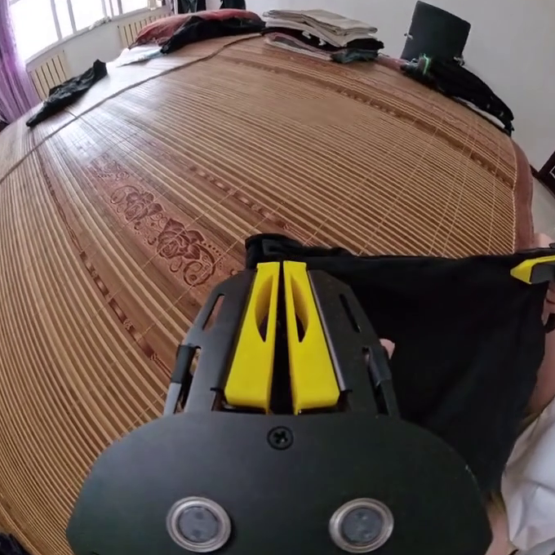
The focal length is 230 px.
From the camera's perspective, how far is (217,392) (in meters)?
0.07

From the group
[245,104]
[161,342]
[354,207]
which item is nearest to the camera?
[161,342]

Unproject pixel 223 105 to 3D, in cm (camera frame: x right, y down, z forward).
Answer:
(-10.4, -32.3, 35.5)

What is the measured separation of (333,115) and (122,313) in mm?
450

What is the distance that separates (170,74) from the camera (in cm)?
44.5

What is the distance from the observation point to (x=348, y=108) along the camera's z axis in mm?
370

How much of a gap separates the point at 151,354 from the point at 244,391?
0.513 ft

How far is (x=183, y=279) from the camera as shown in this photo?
0.21 metres

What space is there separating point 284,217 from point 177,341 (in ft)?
0.54

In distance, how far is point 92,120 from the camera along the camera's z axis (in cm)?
35.1

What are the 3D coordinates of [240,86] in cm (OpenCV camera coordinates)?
(-8.4, -42.0, 39.7)

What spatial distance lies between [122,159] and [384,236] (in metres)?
0.39

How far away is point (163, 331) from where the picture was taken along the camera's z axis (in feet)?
0.62

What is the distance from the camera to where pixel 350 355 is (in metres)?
0.07

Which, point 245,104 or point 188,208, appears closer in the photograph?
point 188,208

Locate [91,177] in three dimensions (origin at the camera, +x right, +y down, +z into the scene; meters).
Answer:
(-0.294, -0.151, 0.269)

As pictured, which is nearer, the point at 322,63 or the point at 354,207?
the point at 354,207

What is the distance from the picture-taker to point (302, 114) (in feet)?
1.14

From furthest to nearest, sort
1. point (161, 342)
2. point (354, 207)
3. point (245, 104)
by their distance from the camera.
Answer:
point (245, 104) → point (354, 207) → point (161, 342)

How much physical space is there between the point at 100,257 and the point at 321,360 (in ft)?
0.86

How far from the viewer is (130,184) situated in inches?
10.28

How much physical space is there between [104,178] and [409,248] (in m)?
0.43

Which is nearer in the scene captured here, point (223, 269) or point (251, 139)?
point (223, 269)
